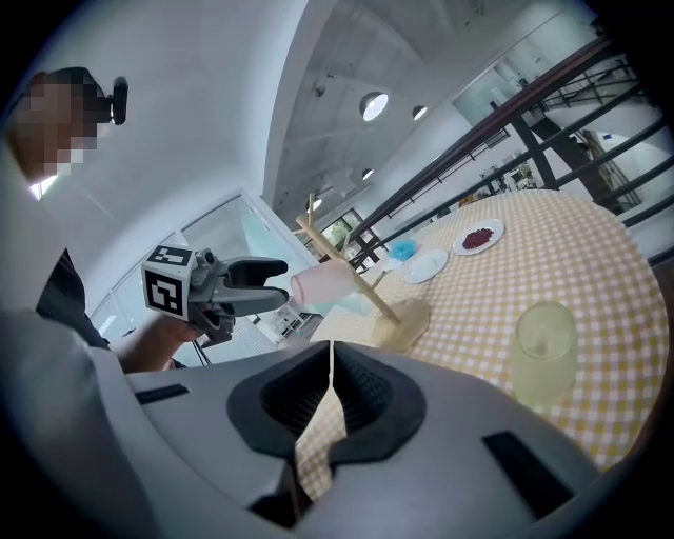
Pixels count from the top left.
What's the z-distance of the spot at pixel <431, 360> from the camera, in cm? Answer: Roughly 21.9 cm from the viewpoint.
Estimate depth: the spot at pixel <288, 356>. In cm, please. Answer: Depth: 8.1 cm.
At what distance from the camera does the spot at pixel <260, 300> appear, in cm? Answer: It's 18.3 cm away.
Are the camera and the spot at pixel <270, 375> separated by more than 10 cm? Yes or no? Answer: No
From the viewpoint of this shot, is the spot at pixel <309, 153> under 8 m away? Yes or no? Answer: Yes
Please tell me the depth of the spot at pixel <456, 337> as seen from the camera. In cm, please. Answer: The camera is 21.5 cm from the spot at pixel <456, 337>.
